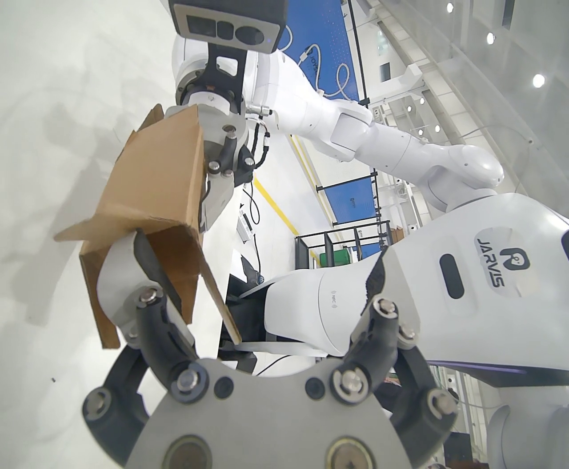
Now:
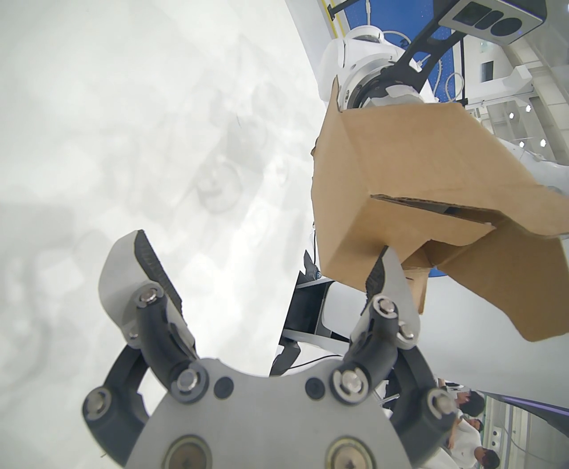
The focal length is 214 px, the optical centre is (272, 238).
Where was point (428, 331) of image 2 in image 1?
[355, 315]
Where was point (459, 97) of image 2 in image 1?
[362, 97]
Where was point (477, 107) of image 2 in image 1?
[381, 104]
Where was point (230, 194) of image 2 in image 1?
hidden
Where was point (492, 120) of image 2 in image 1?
[394, 115]
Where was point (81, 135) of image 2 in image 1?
out of view
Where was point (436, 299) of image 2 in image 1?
[357, 283]
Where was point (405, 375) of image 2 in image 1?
on the gripper
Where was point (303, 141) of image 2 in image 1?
hidden
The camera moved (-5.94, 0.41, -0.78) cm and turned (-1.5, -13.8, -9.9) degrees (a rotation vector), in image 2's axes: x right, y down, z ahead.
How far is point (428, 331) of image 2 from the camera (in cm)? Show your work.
Same point in image 1: (355, 315)
Lens distortion: too large to triangulate
Depth: about 39.8 cm
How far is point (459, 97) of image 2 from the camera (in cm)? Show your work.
Same point in image 1: (362, 97)
Lens distortion: too large to triangulate
Depth: about 229.1 cm
